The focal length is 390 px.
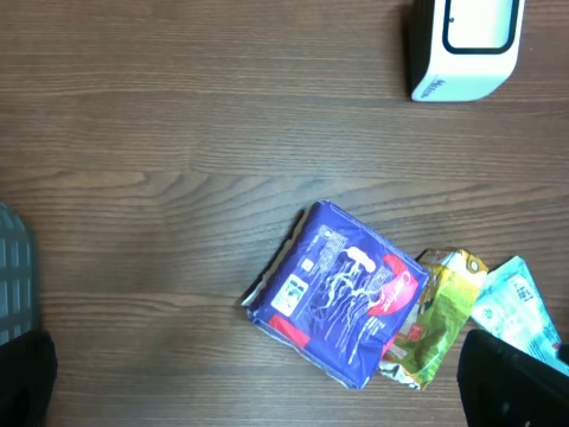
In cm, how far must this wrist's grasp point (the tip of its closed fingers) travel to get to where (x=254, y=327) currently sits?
30.6

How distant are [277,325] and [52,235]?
243 mm

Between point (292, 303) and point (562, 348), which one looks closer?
point (292, 303)

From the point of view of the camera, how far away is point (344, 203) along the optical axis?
0.419 meters

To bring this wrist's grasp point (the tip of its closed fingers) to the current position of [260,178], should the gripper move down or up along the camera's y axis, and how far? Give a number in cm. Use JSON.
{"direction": "up", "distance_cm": 7.1}

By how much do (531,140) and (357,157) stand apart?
20.5 centimetres

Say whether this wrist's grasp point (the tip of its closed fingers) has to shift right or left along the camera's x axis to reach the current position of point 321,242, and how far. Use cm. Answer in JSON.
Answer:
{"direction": "right", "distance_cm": 4.2}

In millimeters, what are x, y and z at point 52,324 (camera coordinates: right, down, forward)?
(-230, 110, 361)

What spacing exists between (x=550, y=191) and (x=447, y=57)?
0.203 metres

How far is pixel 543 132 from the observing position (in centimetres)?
46.3

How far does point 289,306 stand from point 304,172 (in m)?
0.148

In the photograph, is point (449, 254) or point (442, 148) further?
point (442, 148)

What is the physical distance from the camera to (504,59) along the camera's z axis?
392 mm

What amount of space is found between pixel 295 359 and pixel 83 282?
228 mm

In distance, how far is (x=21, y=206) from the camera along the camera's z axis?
368 mm

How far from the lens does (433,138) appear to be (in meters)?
0.443

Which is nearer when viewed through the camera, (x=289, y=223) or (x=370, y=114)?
(x=289, y=223)

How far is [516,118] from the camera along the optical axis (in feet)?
1.511

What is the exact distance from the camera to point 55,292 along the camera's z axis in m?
0.364

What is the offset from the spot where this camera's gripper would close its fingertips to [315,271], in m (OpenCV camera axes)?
(0.036, 0.017, 0.251)

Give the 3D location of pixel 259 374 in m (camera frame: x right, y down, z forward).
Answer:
(-0.026, 0.161, 0.384)

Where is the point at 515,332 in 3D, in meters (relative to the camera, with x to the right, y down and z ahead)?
(0.227, 0.118, 0.397)

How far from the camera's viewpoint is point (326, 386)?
393mm

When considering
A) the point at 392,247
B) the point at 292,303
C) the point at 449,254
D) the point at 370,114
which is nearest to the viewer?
the point at 292,303

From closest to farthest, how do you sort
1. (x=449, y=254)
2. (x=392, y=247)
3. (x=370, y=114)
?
(x=392, y=247) < (x=449, y=254) < (x=370, y=114)

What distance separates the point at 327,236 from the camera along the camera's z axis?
353 mm

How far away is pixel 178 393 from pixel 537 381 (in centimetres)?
36.4
